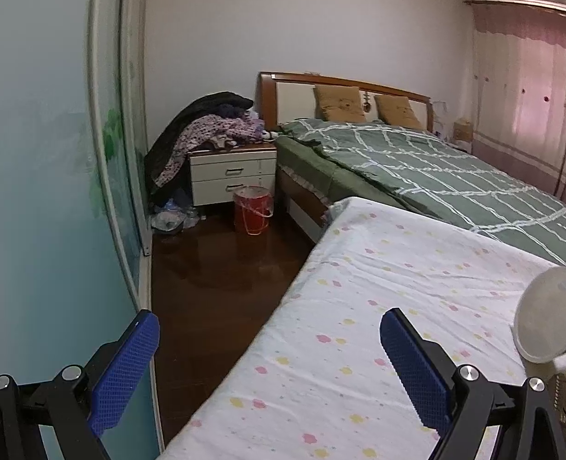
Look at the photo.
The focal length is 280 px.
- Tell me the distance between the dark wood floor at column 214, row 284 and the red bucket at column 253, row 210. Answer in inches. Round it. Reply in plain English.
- Straight-line distance, the dark wood floor at column 214, row 284 to the red bucket at column 253, row 210: 22 inches.
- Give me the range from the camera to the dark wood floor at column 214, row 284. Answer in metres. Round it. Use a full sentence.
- The dark wood floor at column 214, row 284 is at a depth of 1.41 metres.
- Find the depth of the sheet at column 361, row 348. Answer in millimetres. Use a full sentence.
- The sheet at column 361, row 348 appears at a camera distance of 208 millimetres.
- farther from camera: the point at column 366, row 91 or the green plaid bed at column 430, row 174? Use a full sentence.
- Comparing how far the point at column 366, row 91 and the green plaid bed at column 430, row 174 are from the camera, the farther is the point at column 366, row 91.
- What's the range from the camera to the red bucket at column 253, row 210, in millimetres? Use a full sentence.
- The z-distance from the camera to the red bucket at column 253, row 210 is 1752 millimetres.
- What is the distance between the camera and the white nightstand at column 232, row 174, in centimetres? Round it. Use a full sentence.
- Looking through the camera, the white nightstand at column 232, row 174 is about 185 centimetres away.
